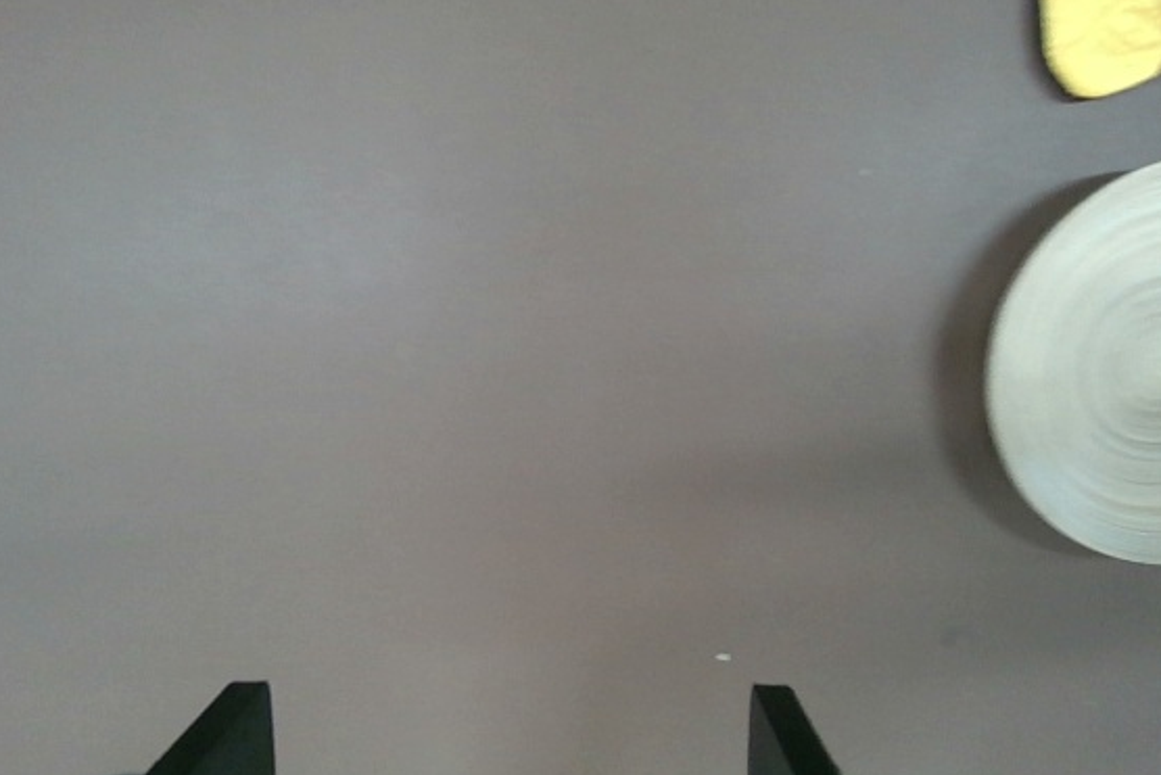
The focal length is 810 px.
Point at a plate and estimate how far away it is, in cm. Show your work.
Pixel: (1124, 387)
Endpoints: (1103, 189), (1103, 552)
Size in the image = 552 − 189 = 363 px
True size ≈ 27.2 cm
Depth = focal length × true size / size in the image = 810 × 27.2 / 363 = 60.7 cm
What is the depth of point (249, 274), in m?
0.603
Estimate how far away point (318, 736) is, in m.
0.669
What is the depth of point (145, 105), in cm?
58.2
